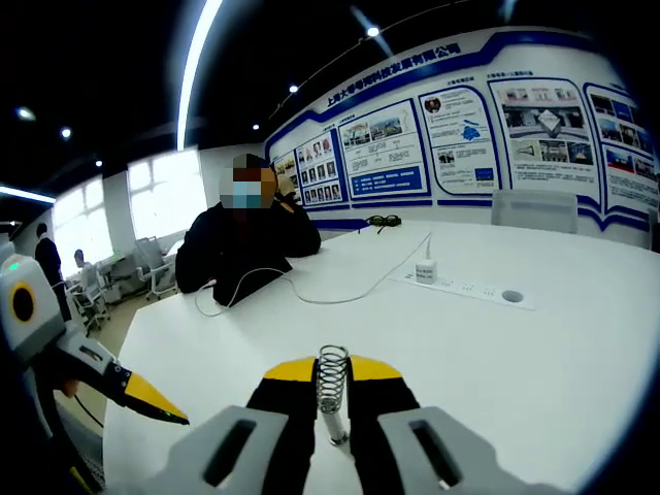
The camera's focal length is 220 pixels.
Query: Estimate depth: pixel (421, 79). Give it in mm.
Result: About 1537 mm.
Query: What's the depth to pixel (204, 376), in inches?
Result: That's 8.4 in.
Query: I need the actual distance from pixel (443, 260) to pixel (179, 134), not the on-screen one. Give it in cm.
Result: Roughly 399.0 cm in a straight line.
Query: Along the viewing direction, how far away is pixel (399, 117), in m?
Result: Maybe 1.931 m.
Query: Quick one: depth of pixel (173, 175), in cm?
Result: Pixel (173, 175) sits about 332.5 cm away.
